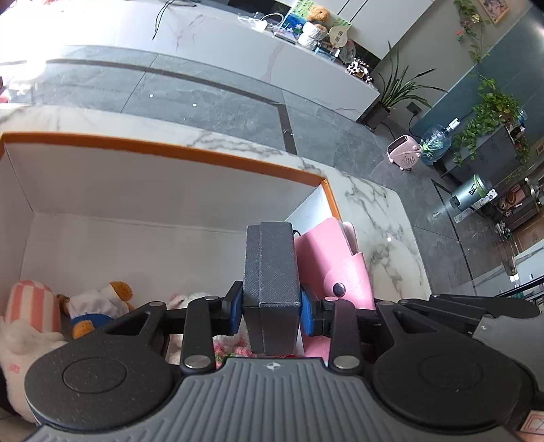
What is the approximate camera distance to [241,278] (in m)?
0.274

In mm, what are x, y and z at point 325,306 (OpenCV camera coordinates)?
(23, 35, 107)

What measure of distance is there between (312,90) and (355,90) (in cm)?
30.0

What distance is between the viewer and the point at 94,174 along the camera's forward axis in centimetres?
17.2

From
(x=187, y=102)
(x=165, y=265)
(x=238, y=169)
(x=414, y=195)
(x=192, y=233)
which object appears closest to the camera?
(x=238, y=169)

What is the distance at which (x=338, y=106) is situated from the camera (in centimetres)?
159.9

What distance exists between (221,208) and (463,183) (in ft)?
9.282

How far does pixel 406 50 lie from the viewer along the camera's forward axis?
1.375m

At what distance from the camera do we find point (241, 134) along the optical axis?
3.440 ft

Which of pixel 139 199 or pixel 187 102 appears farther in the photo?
pixel 187 102

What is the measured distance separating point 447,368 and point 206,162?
7.62 inches

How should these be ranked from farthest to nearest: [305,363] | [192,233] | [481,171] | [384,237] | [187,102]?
[481,171]
[187,102]
[384,237]
[192,233]
[305,363]

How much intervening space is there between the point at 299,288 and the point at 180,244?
0.550ft

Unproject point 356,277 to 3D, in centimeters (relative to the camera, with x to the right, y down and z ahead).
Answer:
(5.5, 3.2, 15.7)

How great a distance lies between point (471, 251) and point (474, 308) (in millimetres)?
2447

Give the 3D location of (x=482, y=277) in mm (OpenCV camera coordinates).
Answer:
(1982, 471, 1757)

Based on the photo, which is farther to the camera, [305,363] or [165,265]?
[165,265]

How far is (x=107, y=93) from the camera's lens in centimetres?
81.9

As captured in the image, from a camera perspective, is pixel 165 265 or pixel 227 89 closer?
pixel 165 265

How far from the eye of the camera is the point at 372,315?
9.1 cm

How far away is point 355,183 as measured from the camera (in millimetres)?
486

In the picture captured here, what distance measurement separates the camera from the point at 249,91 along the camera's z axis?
126.1 centimetres

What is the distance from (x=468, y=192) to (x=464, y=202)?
0.117 meters
